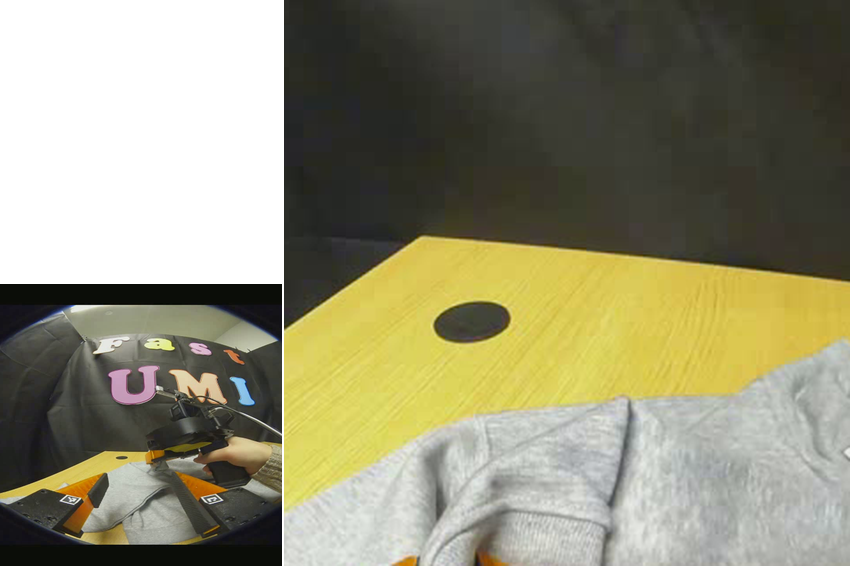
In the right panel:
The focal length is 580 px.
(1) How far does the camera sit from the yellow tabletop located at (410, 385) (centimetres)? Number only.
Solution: 34.2
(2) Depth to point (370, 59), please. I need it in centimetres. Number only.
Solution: 44.3
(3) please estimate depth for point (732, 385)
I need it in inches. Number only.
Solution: 13.0
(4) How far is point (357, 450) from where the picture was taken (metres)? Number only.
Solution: 0.282
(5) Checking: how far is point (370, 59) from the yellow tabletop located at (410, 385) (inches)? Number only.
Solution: 12.8
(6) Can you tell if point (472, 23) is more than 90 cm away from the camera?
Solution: no
